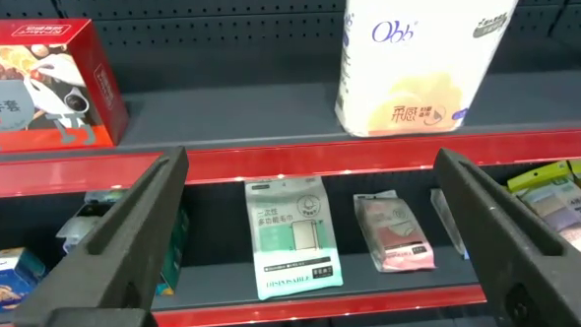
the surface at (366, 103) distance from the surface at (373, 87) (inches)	0.8
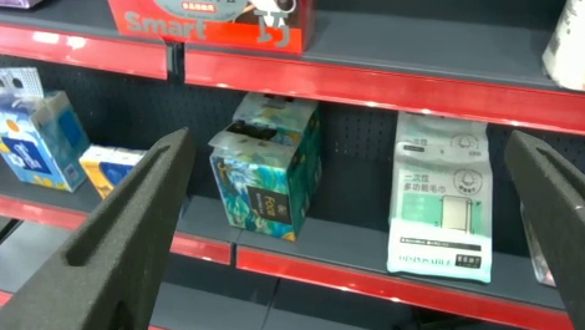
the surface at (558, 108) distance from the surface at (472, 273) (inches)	13.4
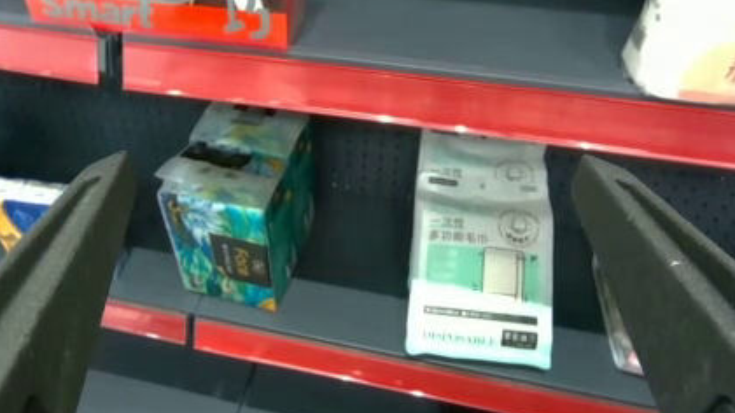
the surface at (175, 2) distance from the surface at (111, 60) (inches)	3.1
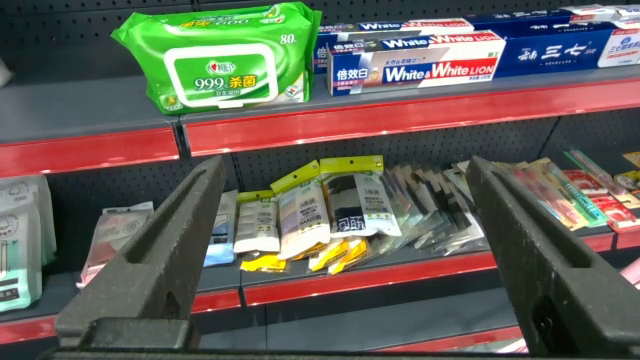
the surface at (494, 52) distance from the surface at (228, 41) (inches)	13.1
